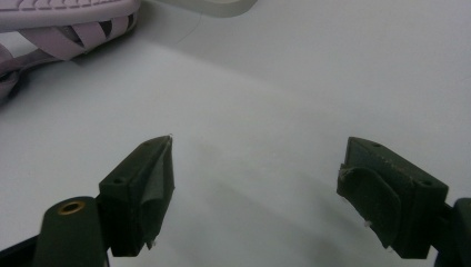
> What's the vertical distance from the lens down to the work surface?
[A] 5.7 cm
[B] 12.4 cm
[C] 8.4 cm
B
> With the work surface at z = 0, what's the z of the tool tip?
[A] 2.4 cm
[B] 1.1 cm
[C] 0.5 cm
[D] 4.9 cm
A
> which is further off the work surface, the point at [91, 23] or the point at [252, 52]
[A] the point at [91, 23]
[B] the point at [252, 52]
A
